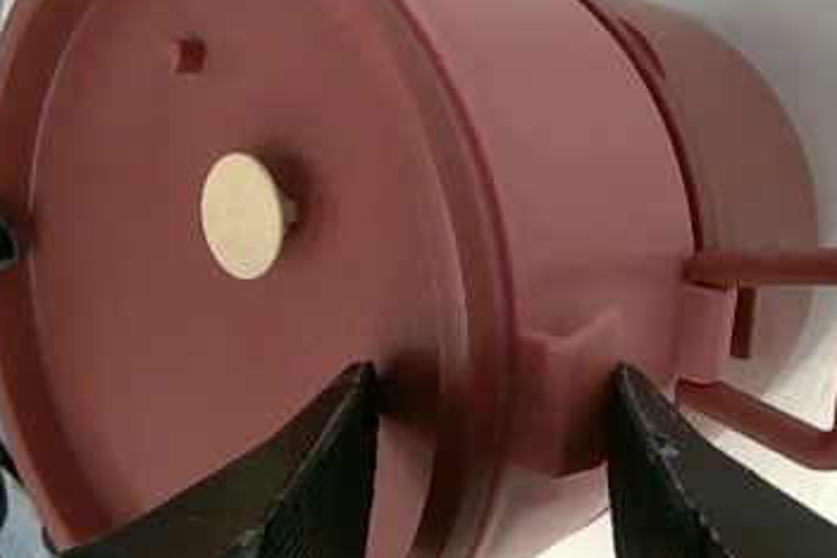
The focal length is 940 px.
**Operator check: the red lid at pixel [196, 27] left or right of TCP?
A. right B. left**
B

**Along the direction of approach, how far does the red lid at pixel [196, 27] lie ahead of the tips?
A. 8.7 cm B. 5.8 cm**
B

